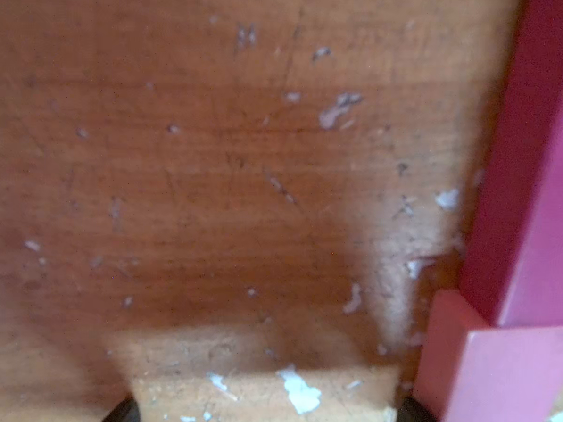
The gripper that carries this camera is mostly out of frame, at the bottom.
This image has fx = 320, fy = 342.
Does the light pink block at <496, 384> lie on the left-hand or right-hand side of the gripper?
right
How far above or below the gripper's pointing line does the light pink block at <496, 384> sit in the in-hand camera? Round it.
up 1 in
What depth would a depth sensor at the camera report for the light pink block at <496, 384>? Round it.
approx. 3 in
